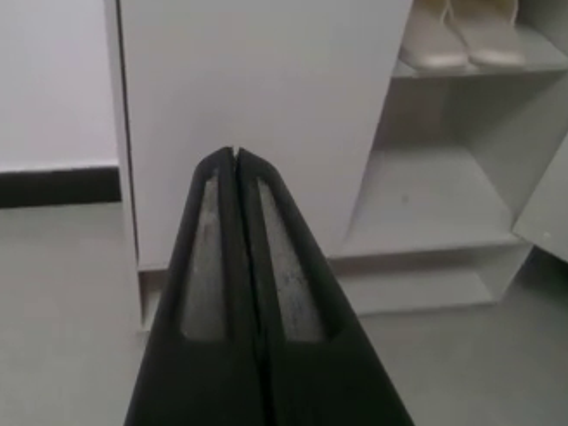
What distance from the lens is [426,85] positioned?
743 millimetres

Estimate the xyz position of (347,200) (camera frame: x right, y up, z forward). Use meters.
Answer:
(0.055, 0.012, 0.537)

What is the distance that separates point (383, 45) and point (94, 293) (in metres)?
0.43

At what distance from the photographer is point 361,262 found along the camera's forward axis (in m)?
0.71

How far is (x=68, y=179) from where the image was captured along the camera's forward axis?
2.314 ft

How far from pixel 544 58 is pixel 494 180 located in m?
0.17

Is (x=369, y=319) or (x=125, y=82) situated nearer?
(x=125, y=82)

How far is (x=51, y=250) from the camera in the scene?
68.4 centimetres

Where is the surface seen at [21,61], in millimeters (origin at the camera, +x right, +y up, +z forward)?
(-292, 169, 590)

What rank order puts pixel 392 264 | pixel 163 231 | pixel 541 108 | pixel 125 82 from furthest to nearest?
1. pixel 392 264
2. pixel 541 108
3. pixel 163 231
4. pixel 125 82

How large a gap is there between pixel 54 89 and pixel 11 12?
10.0 cm

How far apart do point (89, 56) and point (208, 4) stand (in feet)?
0.97

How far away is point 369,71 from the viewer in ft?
1.45

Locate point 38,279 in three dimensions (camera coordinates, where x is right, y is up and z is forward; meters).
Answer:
(-0.297, -0.082, 0.654)

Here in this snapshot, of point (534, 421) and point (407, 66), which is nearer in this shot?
point (407, 66)

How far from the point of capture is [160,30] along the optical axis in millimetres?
368

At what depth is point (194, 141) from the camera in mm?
442

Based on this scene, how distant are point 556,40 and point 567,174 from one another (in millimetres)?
127

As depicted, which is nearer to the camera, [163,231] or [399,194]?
[163,231]

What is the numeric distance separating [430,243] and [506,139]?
14.7cm

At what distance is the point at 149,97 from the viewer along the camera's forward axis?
401 millimetres

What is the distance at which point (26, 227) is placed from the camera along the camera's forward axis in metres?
0.70

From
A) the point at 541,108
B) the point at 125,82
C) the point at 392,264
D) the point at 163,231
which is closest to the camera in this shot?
the point at 125,82
